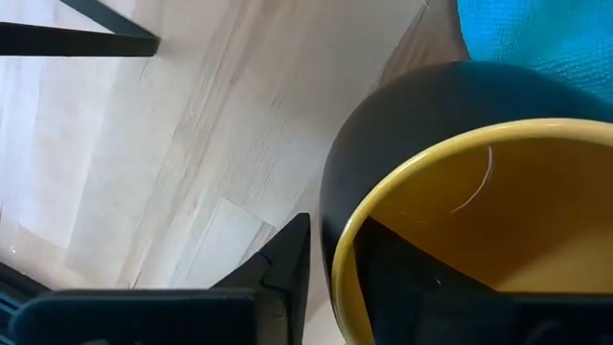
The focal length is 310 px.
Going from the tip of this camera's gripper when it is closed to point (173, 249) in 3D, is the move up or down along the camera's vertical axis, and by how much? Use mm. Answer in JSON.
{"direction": "down", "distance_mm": 36}

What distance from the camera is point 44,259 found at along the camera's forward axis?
25.4 centimetres

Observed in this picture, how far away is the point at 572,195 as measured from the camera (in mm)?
126

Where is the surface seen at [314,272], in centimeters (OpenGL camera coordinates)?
(0.4, -6.8, -21.8)

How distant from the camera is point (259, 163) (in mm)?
194

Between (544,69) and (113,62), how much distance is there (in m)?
0.229

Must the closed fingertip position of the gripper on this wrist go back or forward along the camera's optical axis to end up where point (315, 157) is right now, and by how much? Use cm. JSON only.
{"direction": "forward", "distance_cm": 7.8}

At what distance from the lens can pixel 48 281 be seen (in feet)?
0.860

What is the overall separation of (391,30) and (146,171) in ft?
0.576

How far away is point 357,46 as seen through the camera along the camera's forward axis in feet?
0.533

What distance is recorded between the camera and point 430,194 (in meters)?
0.165

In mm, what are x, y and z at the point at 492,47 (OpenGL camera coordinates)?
(87, 60, -145)

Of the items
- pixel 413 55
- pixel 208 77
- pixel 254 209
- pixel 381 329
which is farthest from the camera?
pixel 254 209

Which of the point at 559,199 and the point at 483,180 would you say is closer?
the point at 559,199

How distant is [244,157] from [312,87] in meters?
0.061

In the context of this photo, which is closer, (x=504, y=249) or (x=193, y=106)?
(x=504, y=249)

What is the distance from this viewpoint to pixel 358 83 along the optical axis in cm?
16.9

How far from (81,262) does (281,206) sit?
17.9cm

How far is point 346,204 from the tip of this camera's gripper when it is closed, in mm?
28

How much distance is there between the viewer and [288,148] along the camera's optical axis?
188mm

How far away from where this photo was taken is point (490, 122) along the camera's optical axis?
0.230 ft

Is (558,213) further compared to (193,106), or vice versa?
(193,106)

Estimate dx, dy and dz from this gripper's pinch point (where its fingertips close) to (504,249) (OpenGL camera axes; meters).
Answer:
(0.082, -0.016, -0.035)

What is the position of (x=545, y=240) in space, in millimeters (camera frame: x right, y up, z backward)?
(104, -28, -134)

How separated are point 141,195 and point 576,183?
9.61 inches

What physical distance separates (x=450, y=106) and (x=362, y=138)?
2.8cm

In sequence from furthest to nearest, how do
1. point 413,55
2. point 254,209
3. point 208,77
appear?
point 254,209, point 208,77, point 413,55
